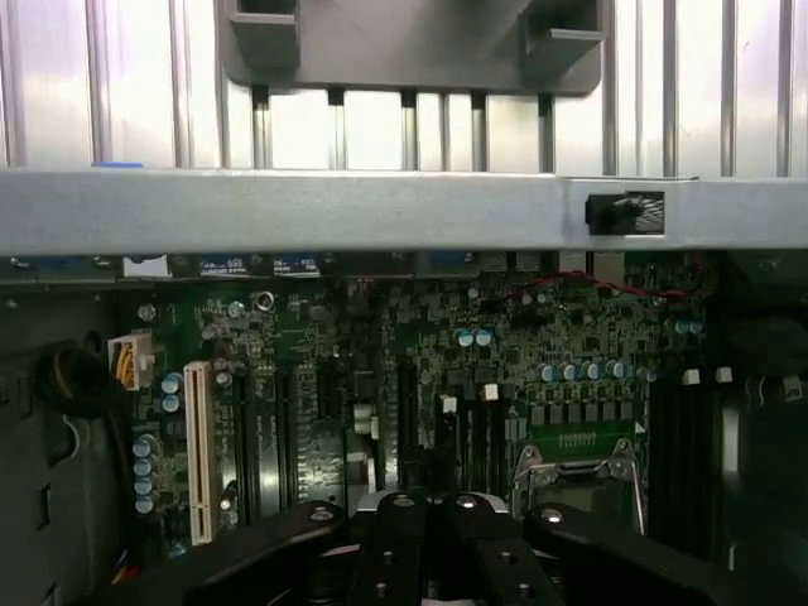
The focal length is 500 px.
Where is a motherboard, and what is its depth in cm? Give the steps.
Location: (500, 378)
Edges: (133, 414), (653, 386)
Apparent size = √((653 - 133)² + (414 - 386)²) = 521 px
Physical size ≈ 27.6 cm
Depth = focal length × physical size / apparent size = 500 × 27.6 / 521 = 26.5 cm
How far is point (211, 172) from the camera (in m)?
0.098
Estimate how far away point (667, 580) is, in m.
0.080
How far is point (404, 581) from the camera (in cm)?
7.8
